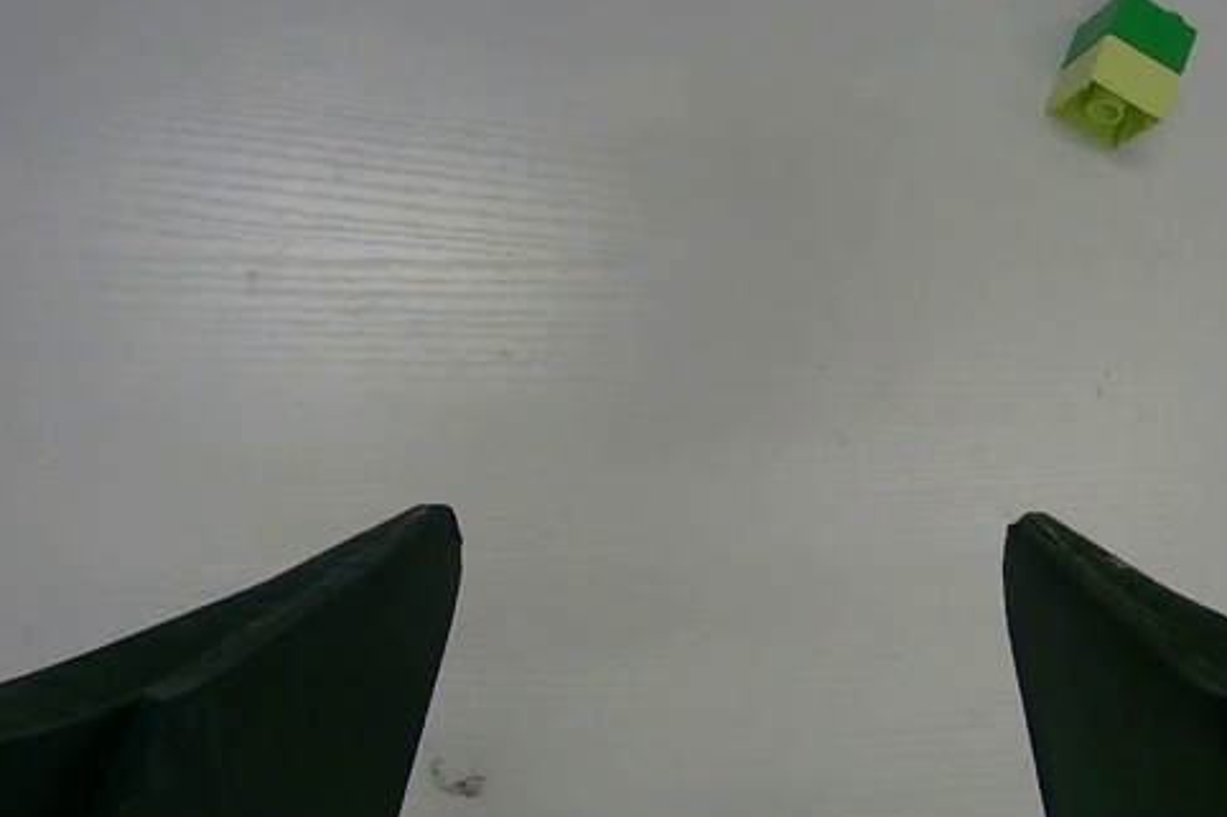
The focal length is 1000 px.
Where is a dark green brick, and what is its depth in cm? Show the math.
Pixel: (1136, 19)
Edge pixels: (1080, 25), (1195, 33)
Size in pixels = sqrt((1195 - 1080)^2 + (33 - 25)^2) = 115 px
Physical size ≈ 3.9 cm
Distance from the camera = focal length * physical size / size in pixels = 1000 * 3.9 / 115 = 33.9 cm
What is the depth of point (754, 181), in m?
0.335
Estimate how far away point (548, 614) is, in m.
0.304
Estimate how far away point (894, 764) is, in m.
0.326
